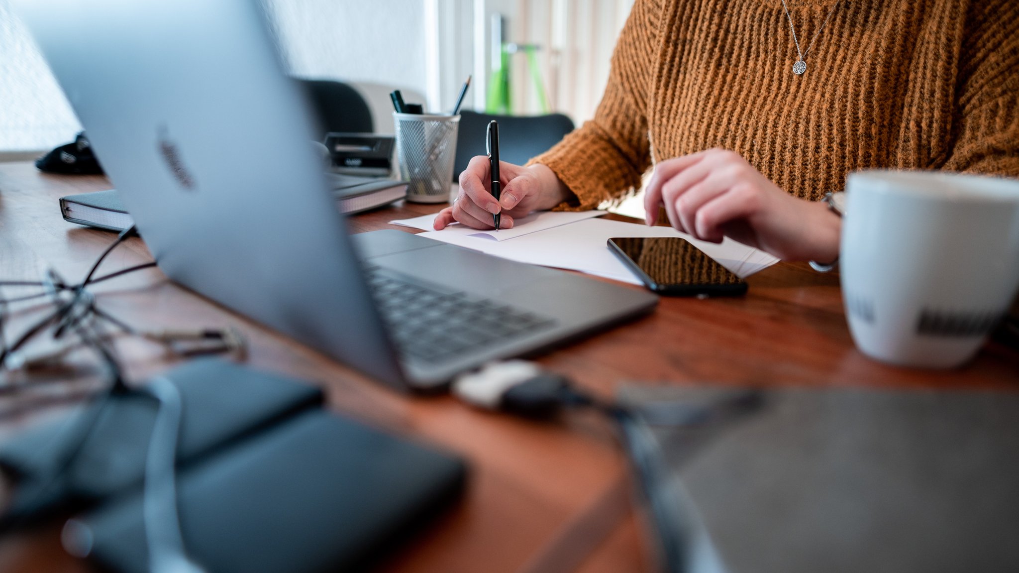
* **gripper opening for the black ballpoint pen:** 11 millimeters
* **real distance the mesh pencil holder at (426,154) to the black ballpoint pen at (494,165):** 174 millimeters
* **the mesh pencil holder width, estimated:** 76 millimeters
* **the mesh pencil holder end-to-end length:** 111 millimeters
